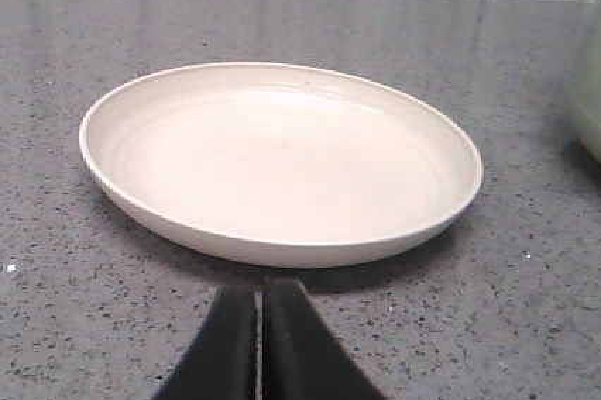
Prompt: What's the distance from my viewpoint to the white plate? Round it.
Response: I'd estimate 14 inches.

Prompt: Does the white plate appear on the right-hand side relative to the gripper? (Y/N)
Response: Y.

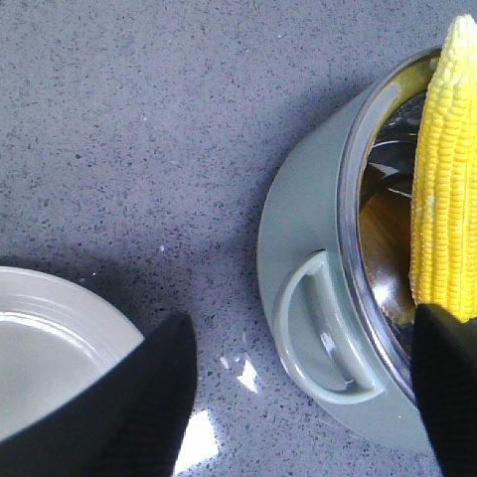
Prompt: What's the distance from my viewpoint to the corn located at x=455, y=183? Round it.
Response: I'd estimate 11 inches.

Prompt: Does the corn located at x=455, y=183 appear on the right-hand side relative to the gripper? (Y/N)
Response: Y.

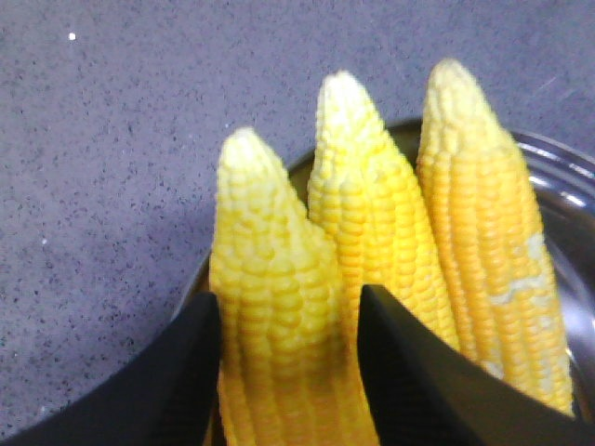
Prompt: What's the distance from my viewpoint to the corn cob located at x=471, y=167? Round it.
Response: I'd estimate 6 inches.

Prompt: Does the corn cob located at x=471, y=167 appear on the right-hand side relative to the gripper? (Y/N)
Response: Y.

